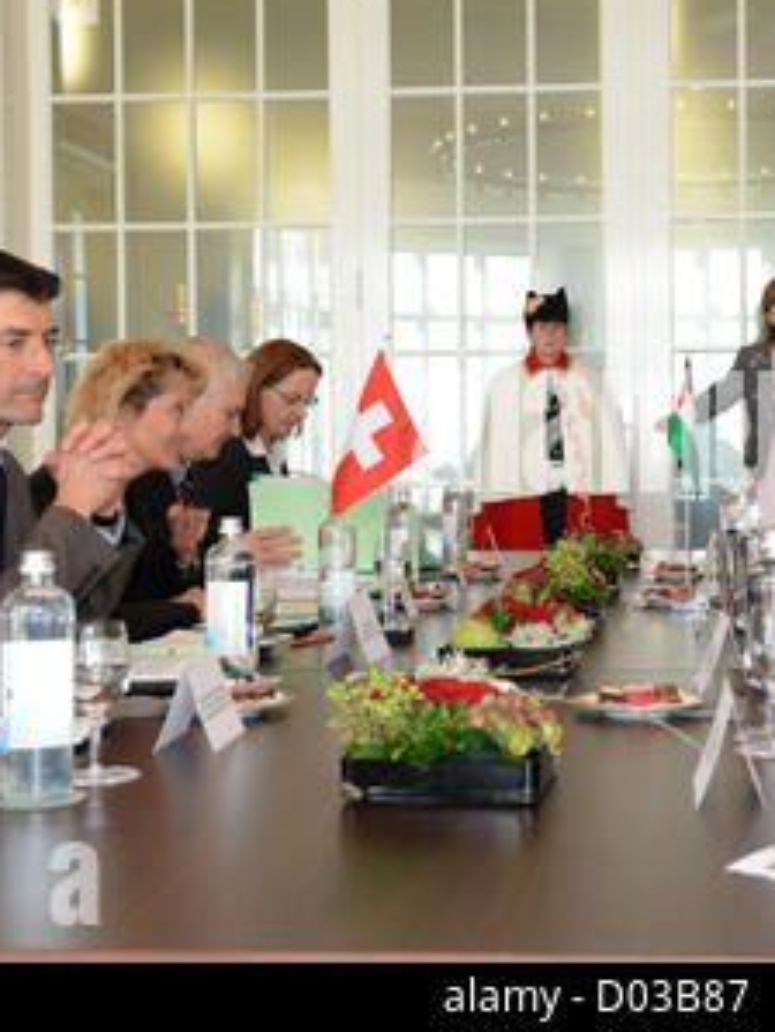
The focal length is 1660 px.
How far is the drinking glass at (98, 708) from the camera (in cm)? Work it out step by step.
Edges: (109, 620), (108, 787)
Physical size ≈ 17.9 cm
Size in the image = √((109 - 108)² + (787 - 620)²) = 167 px
Depth = focal length · physical size / size in the image = 1660 · 17.9 / 167 = 177.9 cm
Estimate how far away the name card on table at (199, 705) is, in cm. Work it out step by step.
Edges: (212, 654), (212, 752)
Physical size ≈ 11.3 cm
Size in the image = 752 - 654 = 98 px
Depth = focal length · physical size / size in the image = 1660 · 11.3 / 98 = 191.4 cm
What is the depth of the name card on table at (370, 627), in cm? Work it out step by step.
Edges: (354, 591), (382, 666)
Physical size ≈ 12.0 cm
Size in the image = √((382 - 354)² + (666 - 591)²) = 80 px
Depth = focal length · physical size / size in the image = 1660 · 12.0 / 80 = 249.0 cm
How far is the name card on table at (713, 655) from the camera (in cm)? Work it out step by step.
Edges: (727, 615), (696, 696)
Physical size ≈ 10.2 cm
Size in the image = √((727 - 696)² + (696 - 615)²) = 87 px
Depth = focal length · physical size / size in the image = 1660 · 10.2 / 87 = 194.6 cm
